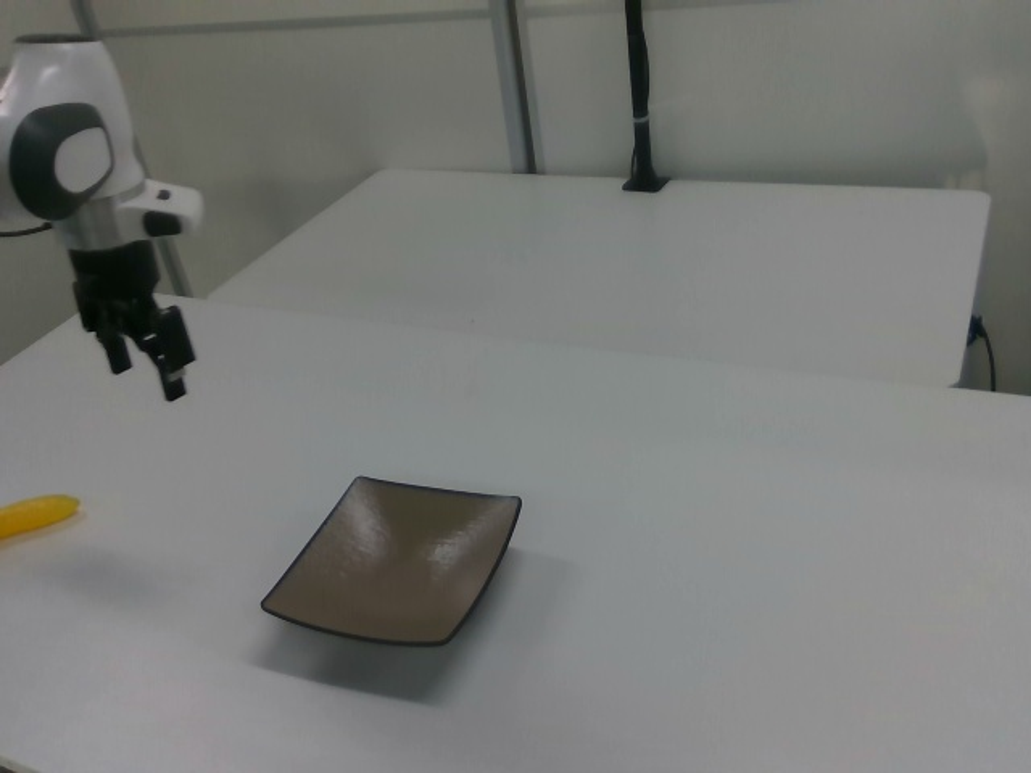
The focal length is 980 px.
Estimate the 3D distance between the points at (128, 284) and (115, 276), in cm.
1.4
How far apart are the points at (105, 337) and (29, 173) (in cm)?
27.6
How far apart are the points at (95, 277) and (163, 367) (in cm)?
10.5
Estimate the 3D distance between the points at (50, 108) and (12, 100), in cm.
2.8
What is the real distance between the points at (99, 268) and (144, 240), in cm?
5.0
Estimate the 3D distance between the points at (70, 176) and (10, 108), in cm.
6.4
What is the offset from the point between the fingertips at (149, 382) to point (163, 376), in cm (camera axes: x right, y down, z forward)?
3.3, -0.6, -4.9
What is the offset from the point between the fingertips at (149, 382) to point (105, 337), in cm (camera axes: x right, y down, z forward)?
-4.0, -4.6, -1.3
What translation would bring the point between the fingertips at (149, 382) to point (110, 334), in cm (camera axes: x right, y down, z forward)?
-3.9, -5.0, -0.3
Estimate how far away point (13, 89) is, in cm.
77.2
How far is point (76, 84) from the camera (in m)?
0.805
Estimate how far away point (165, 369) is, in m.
0.955
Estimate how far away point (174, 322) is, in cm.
93.0
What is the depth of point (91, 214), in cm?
86.5
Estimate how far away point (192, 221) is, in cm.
89.8
